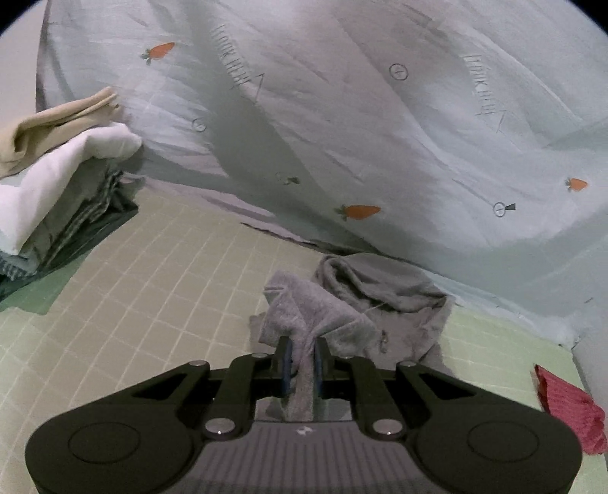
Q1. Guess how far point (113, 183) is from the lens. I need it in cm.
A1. approximately 36.8 cm

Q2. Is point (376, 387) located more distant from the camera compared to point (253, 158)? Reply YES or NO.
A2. NO

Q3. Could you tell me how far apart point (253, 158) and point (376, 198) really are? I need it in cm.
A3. approximately 22.0 cm

